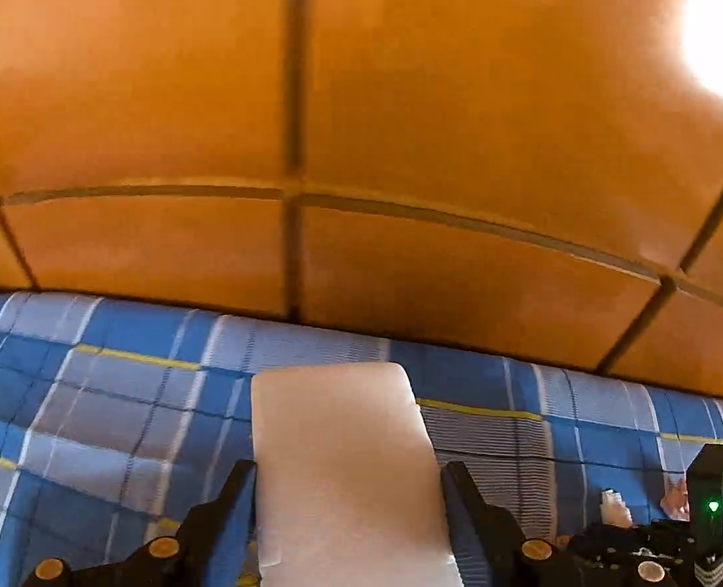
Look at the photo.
Operator: Please report the distance between the lens and point (57, 226).
a. 24 centimeters
b. 37 centimeters
Robot: b
Operator: Please report the distance between the lens and point (268, 389).
a. 13 centimeters
b. 24 centimeters
Robot: a
Operator: Please report the distance between the lens and point (124, 387).
a. 75 centimeters
b. 35 centimeters
Robot: b
Operator: Please report the distance between the lens and point (624, 72).
a. 22 centimeters
b. 83 centimeters
c. 42 centimeters
d. 11 centimeters
Robot: a
Operator: Please report the distance between the lens and point (553, 238).
a. 33 centimeters
b. 57 centimeters
c. 96 centimeters
d. 20 centimeters
Robot: a
Operator: Please report the distance between the lens and point (481, 462).
a. 33 centimeters
b. 19 centimeters
Robot: a
